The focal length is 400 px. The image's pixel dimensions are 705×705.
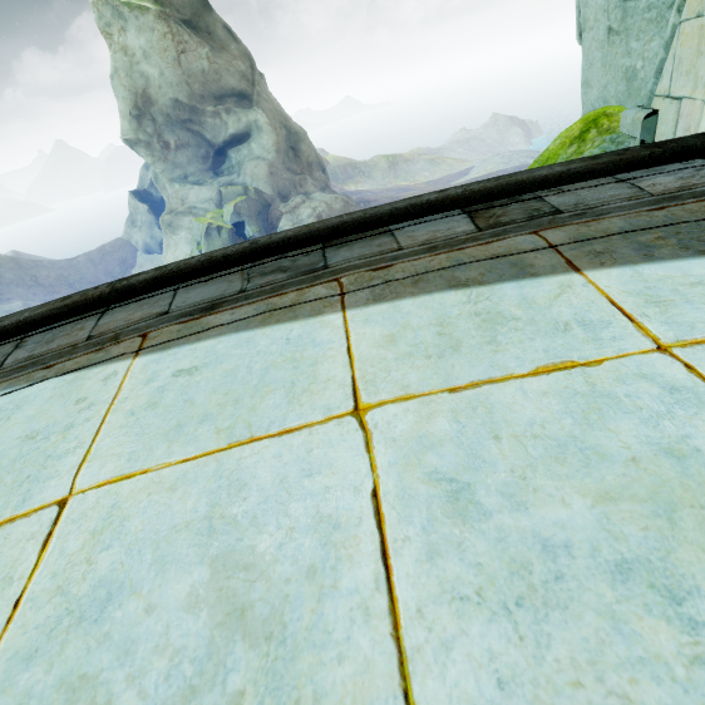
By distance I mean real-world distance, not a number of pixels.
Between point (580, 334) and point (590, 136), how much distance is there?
162 inches

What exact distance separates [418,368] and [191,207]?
39721 millimetres

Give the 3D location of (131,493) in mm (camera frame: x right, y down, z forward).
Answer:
(-593, 380, 1082)

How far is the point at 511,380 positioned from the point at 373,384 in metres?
0.40

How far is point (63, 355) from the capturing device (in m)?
2.06

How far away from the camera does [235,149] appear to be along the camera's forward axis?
123 feet

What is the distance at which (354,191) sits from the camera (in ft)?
195

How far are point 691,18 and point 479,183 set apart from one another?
167cm

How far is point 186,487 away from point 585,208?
2200 millimetres

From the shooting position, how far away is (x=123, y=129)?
120 feet

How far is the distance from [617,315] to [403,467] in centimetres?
85

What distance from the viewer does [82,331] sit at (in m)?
2.30

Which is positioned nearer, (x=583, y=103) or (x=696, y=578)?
(x=696, y=578)

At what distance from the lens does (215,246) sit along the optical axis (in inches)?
1230

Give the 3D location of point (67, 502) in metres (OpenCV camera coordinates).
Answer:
(-0.79, 0.41, 1.12)

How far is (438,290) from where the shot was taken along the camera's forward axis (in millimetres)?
1667

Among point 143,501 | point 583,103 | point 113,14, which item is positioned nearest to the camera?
point 143,501

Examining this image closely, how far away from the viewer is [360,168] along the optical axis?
67.6 metres

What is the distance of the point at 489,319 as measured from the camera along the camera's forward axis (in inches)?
54.5

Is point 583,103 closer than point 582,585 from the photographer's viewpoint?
No

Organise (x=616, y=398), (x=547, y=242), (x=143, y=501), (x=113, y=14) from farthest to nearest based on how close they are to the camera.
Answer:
1. (x=113, y=14)
2. (x=547, y=242)
3. (x=143, y=501)
4. (x=616, y=398)

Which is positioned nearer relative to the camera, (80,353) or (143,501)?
(143,501)

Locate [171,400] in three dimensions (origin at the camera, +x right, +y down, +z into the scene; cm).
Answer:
(-64, 17, 144)
